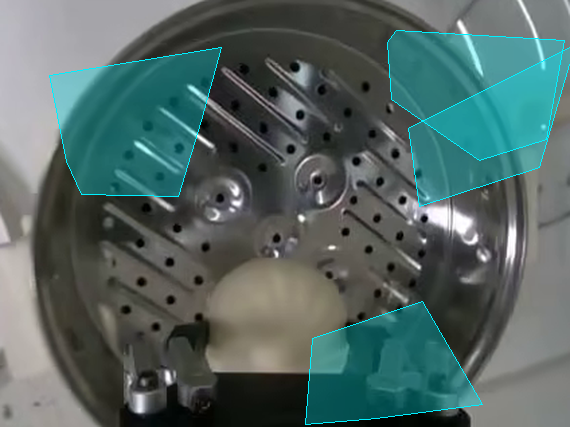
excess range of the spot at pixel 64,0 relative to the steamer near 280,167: 8 cm
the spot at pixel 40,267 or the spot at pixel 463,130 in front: the spot at pixel 40,267
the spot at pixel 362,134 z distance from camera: 32 cm
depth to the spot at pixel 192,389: 14 cm
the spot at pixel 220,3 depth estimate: 22 cm
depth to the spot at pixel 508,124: 28 cm
